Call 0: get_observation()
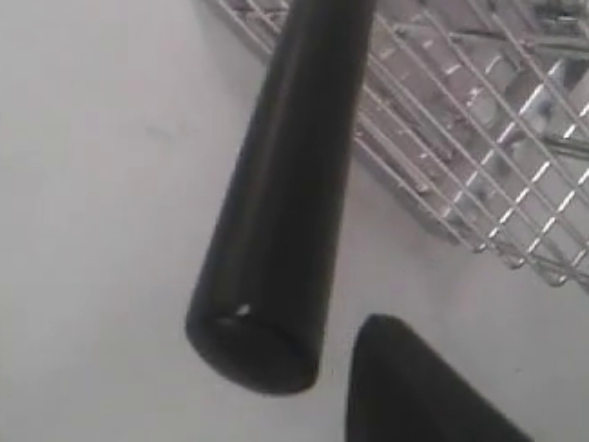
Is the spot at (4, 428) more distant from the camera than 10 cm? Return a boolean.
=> true
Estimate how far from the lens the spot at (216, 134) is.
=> I'd estimate 30.1 cm.
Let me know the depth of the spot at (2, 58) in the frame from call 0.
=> That's 25.4 cm.
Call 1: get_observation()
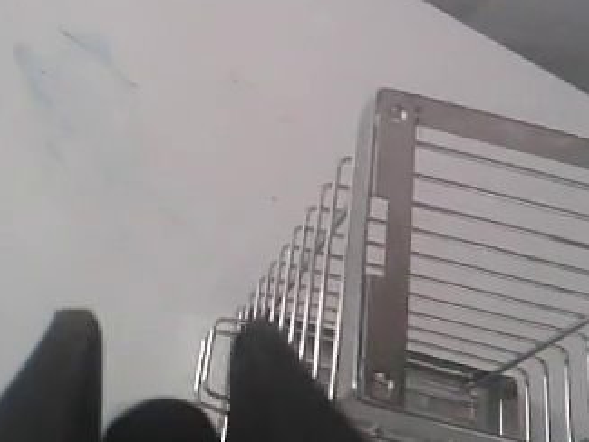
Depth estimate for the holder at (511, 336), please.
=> I'd say 50.9 cm.
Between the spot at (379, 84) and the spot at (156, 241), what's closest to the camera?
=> The closer one is the spot at (156, 241).
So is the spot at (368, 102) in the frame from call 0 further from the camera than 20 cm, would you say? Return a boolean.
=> true
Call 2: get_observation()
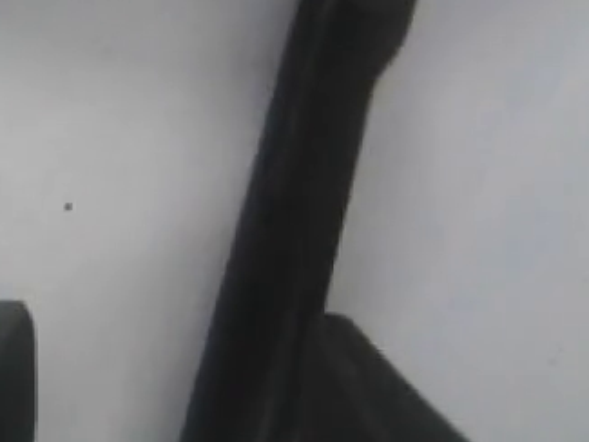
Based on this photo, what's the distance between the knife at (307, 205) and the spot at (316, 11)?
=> Close to 3.6 cm.
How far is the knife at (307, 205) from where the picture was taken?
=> Estimated at 16.7 cm.
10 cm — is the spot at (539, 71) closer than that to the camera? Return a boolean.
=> false
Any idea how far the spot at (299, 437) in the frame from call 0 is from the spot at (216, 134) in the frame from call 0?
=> Looks like 12.5 cm.
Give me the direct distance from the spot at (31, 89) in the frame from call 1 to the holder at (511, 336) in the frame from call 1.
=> About 30.2 cm.
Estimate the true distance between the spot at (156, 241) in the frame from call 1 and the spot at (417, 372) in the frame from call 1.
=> The distance is about 15.3 cm.
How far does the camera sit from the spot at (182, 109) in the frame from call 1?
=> Somewhere near 52.9 cm.
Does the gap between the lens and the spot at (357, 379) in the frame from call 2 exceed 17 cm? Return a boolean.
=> false
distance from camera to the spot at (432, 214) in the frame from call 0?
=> It's 35.3 cm away.
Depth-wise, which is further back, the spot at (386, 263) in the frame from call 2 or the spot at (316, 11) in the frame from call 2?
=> The spot at (386, 263) in the frame from call 2 lies farther out.
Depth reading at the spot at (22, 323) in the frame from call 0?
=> Roughly 27.5 cm from the viewpoint.
